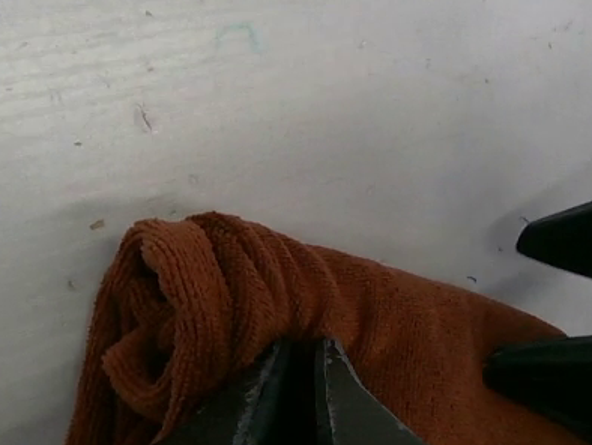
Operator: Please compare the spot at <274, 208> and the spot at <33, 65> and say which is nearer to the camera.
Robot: Between the spot at <274, 208> and the spot at <33, 65>, the one that comes first in depth is the spot at <33, 65>.
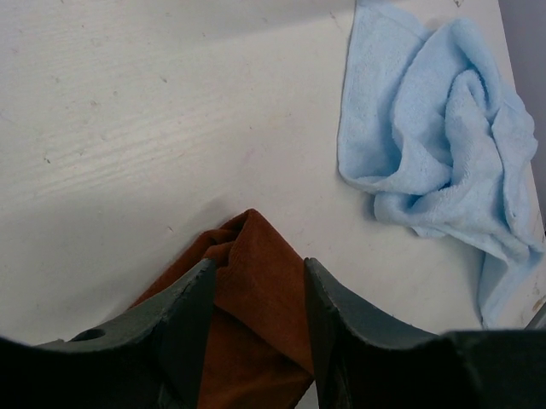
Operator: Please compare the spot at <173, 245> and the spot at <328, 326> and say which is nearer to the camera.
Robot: Between the spot at <173, 245> and the spot at <328, 326>, the one that comes first in depth is the spot at <328, 326>.
